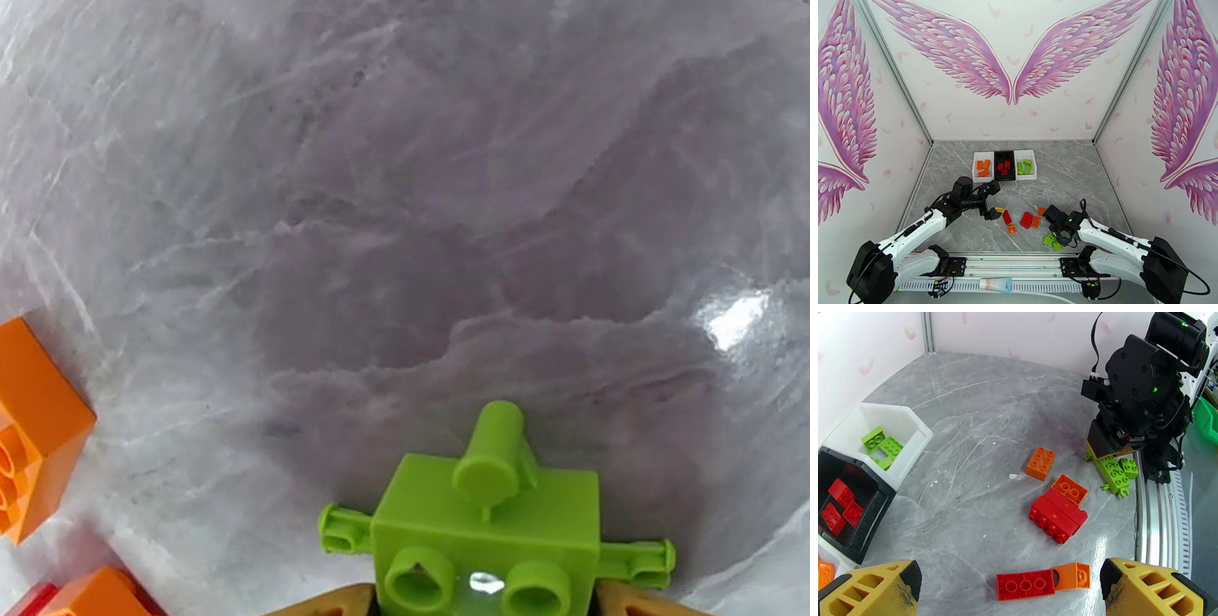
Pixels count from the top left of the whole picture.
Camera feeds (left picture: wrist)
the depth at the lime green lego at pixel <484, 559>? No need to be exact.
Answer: approx. 3 in
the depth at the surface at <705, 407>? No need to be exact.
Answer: approx. 3 in
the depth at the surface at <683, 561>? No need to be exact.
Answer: approx. 3 in
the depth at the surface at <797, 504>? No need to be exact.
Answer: approx. 3 in
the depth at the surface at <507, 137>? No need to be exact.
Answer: approx. 3 in
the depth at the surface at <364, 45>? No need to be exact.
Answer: approx. 3 in
